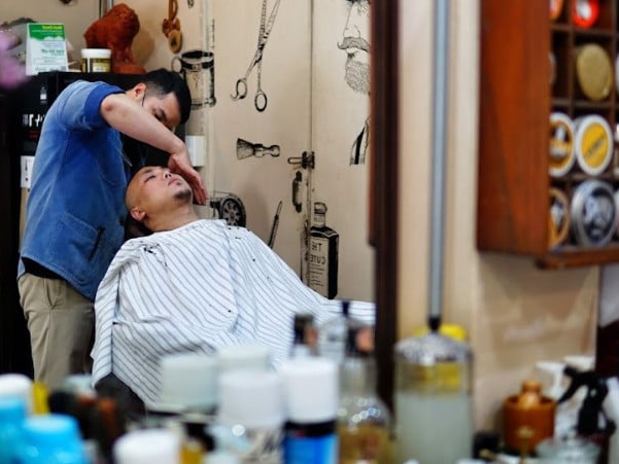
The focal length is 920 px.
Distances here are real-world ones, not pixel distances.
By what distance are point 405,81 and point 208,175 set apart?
1.67m

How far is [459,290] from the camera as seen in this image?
1.52m

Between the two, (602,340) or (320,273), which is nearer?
(602,340)

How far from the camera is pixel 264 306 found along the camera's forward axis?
2414mm

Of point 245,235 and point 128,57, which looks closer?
point 245,235

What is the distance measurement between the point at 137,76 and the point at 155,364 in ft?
5.46

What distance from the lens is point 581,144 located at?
4.88ft

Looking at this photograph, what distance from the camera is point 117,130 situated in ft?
8.84

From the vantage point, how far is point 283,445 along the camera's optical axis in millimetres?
1218

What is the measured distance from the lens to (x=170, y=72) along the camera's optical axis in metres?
3.17

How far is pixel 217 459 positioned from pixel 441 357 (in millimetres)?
411

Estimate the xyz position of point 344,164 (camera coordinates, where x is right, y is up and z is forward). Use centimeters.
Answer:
(10, 19, 258)

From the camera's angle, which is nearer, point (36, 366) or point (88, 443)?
point (88, 443)

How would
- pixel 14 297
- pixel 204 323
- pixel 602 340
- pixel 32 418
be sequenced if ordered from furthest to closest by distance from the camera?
pixel 14 297 → pixel 204 323 → pixel 602 340 → pixel 32 418

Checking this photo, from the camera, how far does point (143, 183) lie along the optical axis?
9.16 feet

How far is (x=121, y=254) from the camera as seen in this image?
2.51m

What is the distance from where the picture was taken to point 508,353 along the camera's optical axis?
1.57 m

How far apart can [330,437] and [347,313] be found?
1.10ft

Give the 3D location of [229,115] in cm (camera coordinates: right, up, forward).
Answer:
(-27, 39, 312)

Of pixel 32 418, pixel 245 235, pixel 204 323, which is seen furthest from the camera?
pixel 245 235

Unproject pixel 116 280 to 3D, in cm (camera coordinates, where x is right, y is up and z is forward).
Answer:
(-52, -13, 247)

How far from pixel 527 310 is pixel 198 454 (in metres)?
0.68

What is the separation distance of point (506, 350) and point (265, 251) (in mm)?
1260
